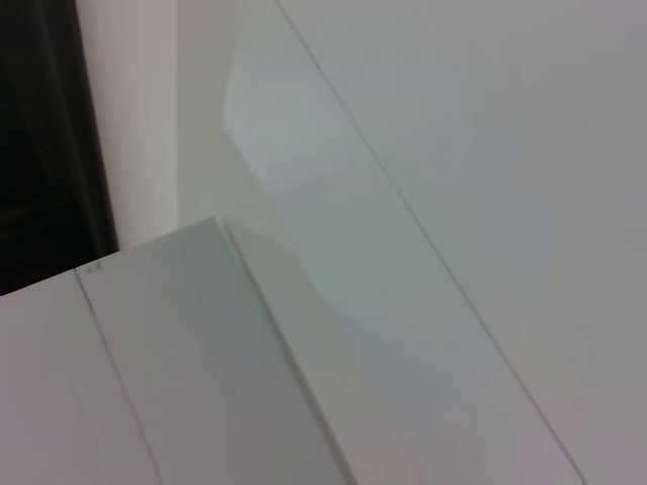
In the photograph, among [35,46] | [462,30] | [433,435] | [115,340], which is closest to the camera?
[462,30]

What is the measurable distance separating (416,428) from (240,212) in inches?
28.75

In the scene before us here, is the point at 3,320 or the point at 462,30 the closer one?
the point at 462,30

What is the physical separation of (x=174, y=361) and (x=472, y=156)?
109.7 centimetres

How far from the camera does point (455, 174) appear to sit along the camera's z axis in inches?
25.46

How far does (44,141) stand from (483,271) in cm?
361.3

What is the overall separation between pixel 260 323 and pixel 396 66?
999 millimetres

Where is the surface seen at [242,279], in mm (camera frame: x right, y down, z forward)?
(-230, 91, 1594)

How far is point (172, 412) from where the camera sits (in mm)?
1458

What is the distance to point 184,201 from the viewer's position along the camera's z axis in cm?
192.7

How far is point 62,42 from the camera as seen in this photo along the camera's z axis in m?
2.648

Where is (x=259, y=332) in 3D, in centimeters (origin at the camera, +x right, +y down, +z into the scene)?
(-17.9, 22.3, 154.5)

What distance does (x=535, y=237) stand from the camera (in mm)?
580

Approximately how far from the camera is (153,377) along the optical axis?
148.5 centimetres

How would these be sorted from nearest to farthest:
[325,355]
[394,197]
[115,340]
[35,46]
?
[394,197]
[325,355]
[115,340]
[35,46]

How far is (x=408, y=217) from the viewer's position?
754mm

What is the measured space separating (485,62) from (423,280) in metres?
0.305

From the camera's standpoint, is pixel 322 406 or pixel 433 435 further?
pixel 322 406

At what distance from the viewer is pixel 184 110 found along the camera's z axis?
5.159 feet

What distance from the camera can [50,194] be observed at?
4.239 m

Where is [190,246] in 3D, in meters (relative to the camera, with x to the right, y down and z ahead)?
(-0.370, 0.004, 1.621)

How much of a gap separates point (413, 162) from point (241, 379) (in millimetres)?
953

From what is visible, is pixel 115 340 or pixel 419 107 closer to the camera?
pixel 419 107
